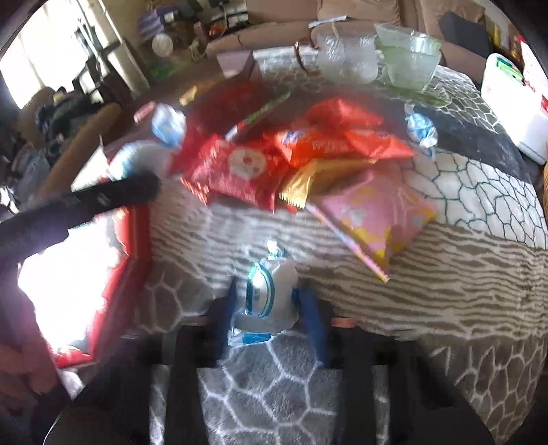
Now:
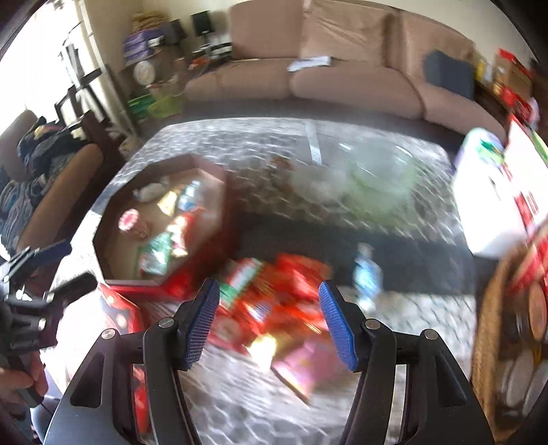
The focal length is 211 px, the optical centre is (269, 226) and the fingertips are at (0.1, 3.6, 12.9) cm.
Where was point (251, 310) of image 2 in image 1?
[285, 138]
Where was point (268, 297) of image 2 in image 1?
[305, 126]
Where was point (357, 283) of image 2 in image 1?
[411, 131]
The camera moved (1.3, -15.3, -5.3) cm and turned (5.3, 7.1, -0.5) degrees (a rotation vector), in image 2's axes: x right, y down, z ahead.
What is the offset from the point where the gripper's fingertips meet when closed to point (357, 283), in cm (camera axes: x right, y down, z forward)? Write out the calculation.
In image 1: (411, 131)
Lens distortion: too large to triangulate
Estimated depth: about 24.7 cm
Right of the camera: about 11.3 cm
Down from the camera: about 7.2 cm
From the fingertips = (right, down, depth) - fingertips = (11.3, 7.2, 24.7) - (0.1, 3.6, 12.9) = (11.2, 3.6, 11.8) cm
Between the fingers? no
